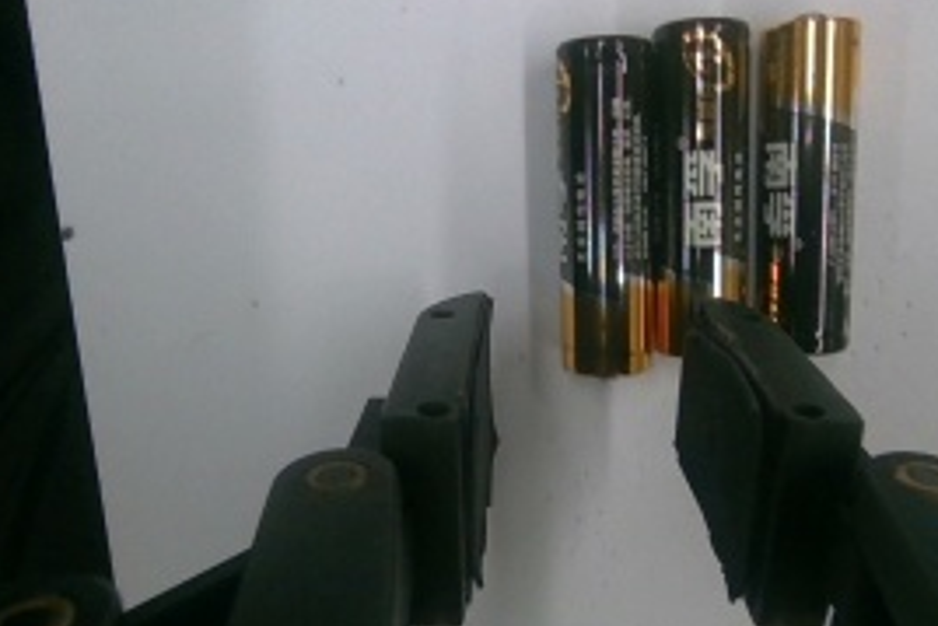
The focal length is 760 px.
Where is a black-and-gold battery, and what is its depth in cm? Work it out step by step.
Pixel: (701, 47)
Edges: (701, 19), (701, 299)
Span in the image = 299 − 19 = 280 px
Real span ≈ 3.9 cm
Depth = focal length × real span / span in the image = 760 × 3.9 / 280 = 10.6 cm
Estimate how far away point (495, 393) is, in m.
0.13
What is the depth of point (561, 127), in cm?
11.2
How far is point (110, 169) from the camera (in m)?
0.12
